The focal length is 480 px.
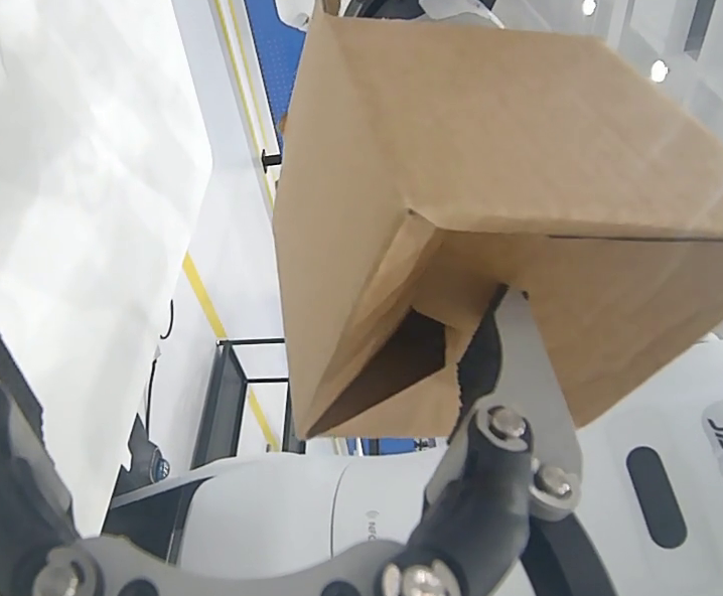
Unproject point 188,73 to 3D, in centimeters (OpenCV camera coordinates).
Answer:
(-22.0, -29.5, 58.3)

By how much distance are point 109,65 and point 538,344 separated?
1.394ft

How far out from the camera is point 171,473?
5.714ft

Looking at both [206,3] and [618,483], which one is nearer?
[618,483]

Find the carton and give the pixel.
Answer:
(515,168)

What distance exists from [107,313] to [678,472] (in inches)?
17.05

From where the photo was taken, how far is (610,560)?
376mm

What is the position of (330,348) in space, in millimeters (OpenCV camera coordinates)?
(-7, 11, 109)

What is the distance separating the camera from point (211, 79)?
2577 millimetres

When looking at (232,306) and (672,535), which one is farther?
(232,306)

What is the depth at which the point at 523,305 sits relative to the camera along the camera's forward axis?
0.377ft

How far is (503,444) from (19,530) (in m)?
0.075

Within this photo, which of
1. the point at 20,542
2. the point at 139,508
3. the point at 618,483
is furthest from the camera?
the point at 139,508

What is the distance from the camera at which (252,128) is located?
10.798 ft

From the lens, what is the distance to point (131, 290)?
41.1 cm

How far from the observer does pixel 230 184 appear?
2.741 meters

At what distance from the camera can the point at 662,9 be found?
4.429 metres

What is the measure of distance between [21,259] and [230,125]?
2.849 m
